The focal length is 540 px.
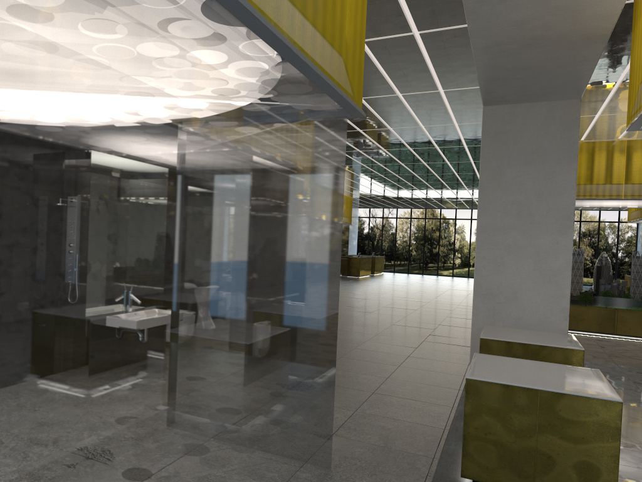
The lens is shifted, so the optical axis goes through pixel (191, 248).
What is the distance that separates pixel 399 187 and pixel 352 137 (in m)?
16.1

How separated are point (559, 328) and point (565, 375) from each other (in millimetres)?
5237

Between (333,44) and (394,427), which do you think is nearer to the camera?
(333,44)

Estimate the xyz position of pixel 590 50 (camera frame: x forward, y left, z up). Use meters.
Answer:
(7.58, -5.68, 2.81)

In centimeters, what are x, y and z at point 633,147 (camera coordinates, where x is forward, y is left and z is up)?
(1572, -1301, 299)

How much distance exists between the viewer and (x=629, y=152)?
15776 millimetres

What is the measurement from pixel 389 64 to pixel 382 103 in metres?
2.99

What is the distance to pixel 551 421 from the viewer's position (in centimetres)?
517

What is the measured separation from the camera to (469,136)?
16.3 meters

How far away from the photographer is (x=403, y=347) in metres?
13.1

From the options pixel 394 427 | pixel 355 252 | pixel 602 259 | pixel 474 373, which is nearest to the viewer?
pixel 474 373

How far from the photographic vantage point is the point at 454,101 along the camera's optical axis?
12.5 metres

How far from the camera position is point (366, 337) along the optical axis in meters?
14.3

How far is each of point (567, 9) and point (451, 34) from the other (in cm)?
234

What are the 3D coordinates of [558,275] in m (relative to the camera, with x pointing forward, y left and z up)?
(10.15, -6.97, -0.49)

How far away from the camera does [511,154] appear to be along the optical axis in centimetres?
1054

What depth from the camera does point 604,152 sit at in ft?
52.7

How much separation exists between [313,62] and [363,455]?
4.49 meters

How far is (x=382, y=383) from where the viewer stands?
9578 millimetres

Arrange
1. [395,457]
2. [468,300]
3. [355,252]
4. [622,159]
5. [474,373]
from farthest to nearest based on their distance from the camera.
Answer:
[355,252]
[468,300]
[622,159]
[395,457]
[474,373]

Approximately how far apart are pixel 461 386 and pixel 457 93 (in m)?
6.40

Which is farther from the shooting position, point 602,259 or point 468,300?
point 468,300

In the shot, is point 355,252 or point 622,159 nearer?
point 622,159
